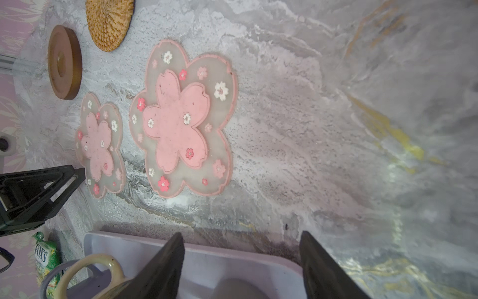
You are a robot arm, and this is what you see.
the pink-flower coaster @ <181, 111> depth estimate (inches)	6.6
the wooden coaster @ <65, 66> depth estimate (inches)	10.9
Hand cam up/down from the gripper's centerline for the pink-flower coaster @ <181, 111>	up
hand-cam up/down offset from the gripper's centerline to the wooden coaster @ <65, 66> (inches; count down as positive)	-2.8
left or right from the fingertips to the pink-flower coaster @ <181, 111>	left
